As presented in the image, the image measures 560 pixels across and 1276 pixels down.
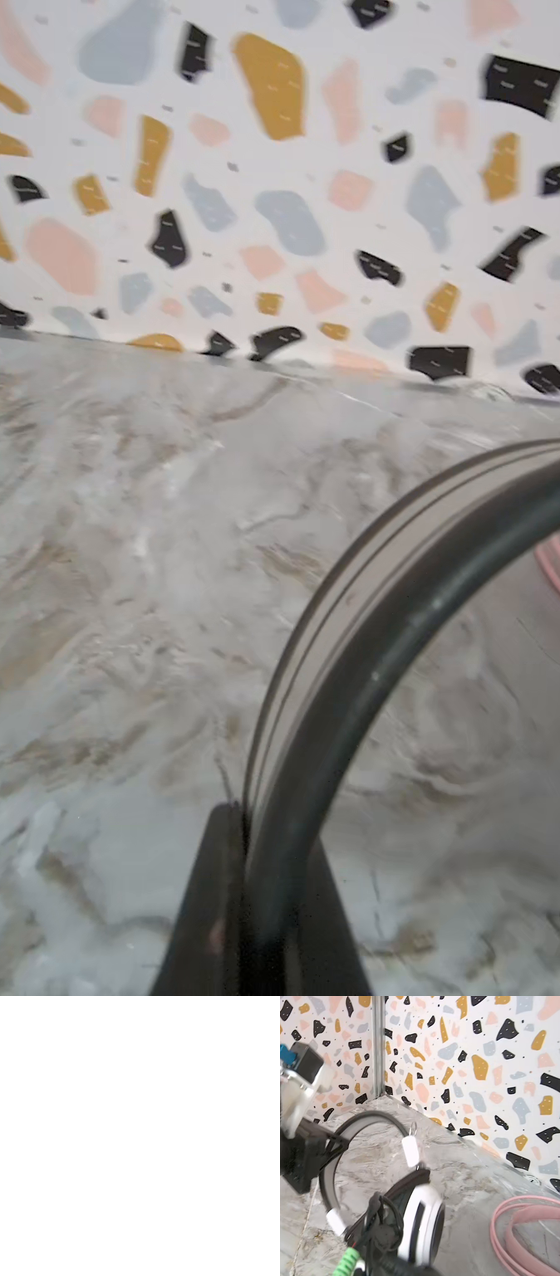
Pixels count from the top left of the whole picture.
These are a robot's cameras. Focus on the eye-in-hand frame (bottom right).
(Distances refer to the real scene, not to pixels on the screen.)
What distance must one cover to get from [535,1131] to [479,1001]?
0.995ft

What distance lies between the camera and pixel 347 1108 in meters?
0.822

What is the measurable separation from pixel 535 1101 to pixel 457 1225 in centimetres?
30.8

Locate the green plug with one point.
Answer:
(342, 1271)

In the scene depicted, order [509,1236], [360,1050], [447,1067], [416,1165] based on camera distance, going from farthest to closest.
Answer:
[360,1050] > [447,1067] > [509,1236] > [416,1165]

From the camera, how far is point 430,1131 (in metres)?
0.700

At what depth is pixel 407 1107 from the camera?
0.811 meters

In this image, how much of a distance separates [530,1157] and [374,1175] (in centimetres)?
38.6

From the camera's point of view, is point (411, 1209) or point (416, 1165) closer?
point (411, 1209)

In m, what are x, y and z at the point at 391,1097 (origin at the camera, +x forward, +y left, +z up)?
(0.868, 0.117, 0.139)

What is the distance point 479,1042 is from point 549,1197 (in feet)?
1.207

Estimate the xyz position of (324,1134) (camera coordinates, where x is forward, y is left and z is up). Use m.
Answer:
(0.235, 0.109, 0.002)

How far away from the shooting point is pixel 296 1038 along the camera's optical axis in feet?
1.920

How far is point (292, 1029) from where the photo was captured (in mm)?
568

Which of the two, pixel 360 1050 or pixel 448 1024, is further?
pixel 360 1050

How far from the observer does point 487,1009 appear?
55.4 cm

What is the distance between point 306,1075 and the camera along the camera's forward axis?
0.217m

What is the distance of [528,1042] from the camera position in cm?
53.1
